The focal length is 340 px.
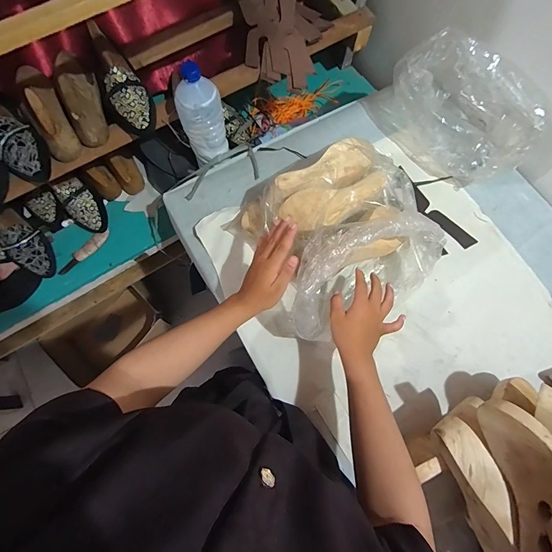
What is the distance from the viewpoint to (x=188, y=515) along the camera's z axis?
0.722 feet

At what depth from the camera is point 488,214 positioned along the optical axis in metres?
0.715

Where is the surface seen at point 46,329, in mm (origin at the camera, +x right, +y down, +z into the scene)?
(-786, 183, 1153)

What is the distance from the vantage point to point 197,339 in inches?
18.19

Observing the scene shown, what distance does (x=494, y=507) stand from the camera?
1.383 feet

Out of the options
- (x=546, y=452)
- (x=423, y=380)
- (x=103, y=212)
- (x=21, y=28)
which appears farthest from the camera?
(x=103, y=212)

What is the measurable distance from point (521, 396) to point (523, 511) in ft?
0.526

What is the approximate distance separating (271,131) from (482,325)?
2.057 feet

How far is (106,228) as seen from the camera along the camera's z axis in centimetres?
81.0

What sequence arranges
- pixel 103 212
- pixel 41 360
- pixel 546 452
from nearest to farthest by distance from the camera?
1. pixel 546 452
2. pixel 103 212
3. pixel 41 360

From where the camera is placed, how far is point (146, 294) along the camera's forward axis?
126.5 centimetres

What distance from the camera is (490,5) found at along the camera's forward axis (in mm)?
619

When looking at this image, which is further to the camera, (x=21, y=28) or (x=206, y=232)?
(x=206, y=232)

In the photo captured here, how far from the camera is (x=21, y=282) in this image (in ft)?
2.542

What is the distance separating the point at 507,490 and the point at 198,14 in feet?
3.521

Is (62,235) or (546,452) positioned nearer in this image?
(546,452)

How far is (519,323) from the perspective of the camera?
616 mm

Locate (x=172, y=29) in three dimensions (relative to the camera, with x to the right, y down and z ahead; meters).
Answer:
(-0.243, -0.581, 0.794)

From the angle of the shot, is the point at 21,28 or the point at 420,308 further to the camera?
the point at 420,308

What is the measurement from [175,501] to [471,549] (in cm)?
53.3

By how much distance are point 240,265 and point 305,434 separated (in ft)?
1.049

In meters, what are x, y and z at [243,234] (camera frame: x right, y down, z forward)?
(-0.063, -0.082, 0.660)

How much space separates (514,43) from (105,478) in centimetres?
85.9
